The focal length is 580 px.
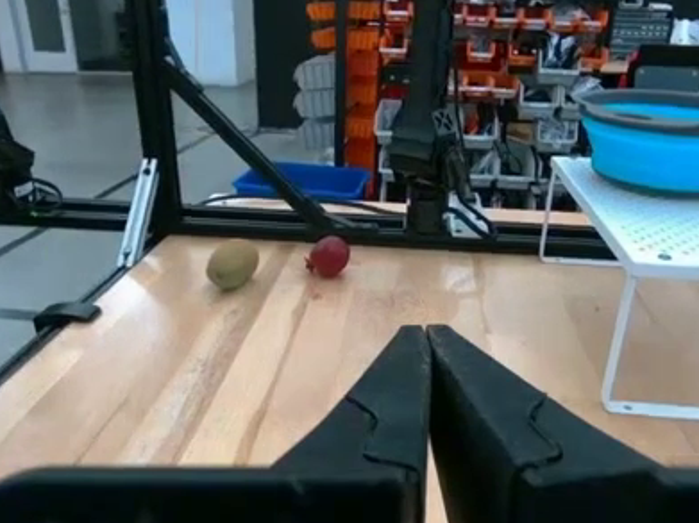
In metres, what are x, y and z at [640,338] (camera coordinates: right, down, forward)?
(0.293, 0.077, 0.571)

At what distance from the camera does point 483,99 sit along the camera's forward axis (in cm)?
233.1

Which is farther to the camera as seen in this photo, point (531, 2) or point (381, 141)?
point (381, 141)

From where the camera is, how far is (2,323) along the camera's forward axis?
2157mm

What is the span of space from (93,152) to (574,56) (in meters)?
3.004

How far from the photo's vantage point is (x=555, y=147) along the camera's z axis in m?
2.244

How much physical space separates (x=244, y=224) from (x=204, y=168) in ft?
9.486

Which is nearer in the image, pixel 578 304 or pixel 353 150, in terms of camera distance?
pixel 578 304

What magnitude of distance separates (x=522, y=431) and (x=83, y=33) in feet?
20.552

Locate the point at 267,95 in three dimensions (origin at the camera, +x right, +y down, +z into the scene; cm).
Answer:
(-56.5, -114.7, 397.1)

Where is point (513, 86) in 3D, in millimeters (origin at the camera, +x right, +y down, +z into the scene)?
(663, -706, 2288)

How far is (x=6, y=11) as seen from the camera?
5279mm

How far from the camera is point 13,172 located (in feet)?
2.671

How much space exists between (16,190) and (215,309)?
1.402ft

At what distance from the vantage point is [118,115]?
15.662 feet

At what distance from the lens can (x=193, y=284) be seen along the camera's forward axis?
67.4cm

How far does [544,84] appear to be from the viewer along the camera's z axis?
7.233 feet

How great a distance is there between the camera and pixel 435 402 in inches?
3.35

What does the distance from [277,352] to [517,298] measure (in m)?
0.280

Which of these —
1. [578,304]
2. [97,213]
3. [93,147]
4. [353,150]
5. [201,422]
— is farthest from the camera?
[93,147]

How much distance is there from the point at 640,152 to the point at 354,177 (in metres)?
1.992

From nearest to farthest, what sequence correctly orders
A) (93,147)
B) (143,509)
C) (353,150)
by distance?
(143,509), (353,150), (93,147)

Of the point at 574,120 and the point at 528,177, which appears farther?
the point at 528,177
